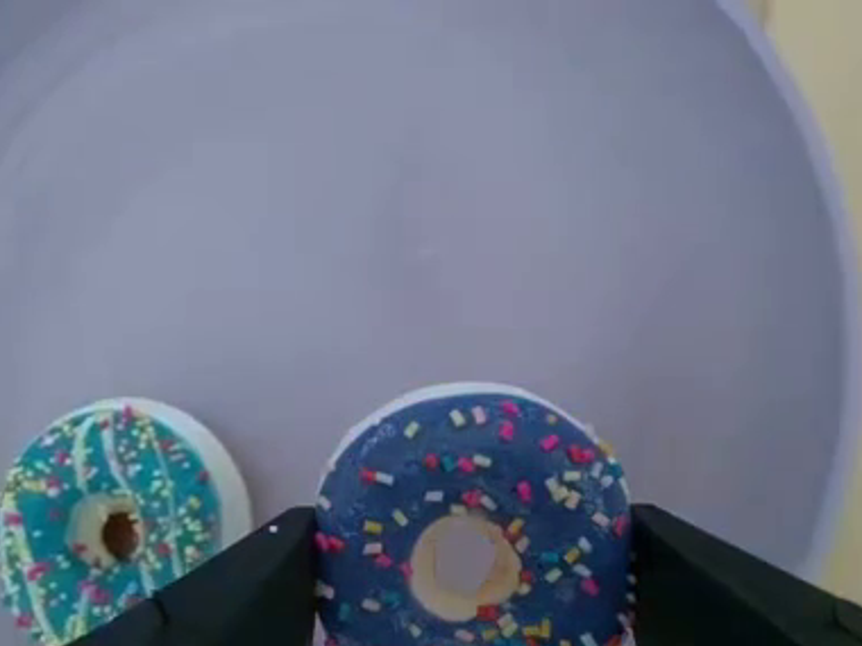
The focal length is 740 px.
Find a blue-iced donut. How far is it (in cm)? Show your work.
Location: (472, 454)
Opposite edges: (318, 559), (627, 559)
Apparent span = 627 - 318 = 309 px
Real span ~ 3.9 cm
Distance from the camera = focal length * real span / apparent span = 740 * 3.9 / 309 = 9.3 cm
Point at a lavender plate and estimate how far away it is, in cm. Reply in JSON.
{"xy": [259, 211], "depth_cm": 13.9}
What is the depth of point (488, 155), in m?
0.14
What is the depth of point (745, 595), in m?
0.07
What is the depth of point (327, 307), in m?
0.14
